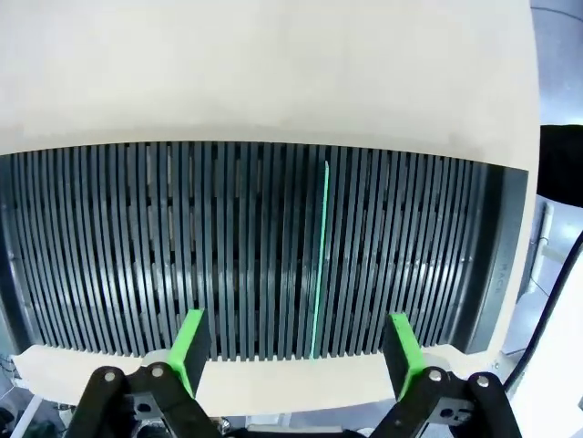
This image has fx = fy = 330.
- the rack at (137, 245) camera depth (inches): 8.8
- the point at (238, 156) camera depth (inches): 8.8
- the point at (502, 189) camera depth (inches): 9.1
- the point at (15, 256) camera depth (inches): 8.2
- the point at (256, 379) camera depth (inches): 11.6
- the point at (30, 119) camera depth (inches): 8.1
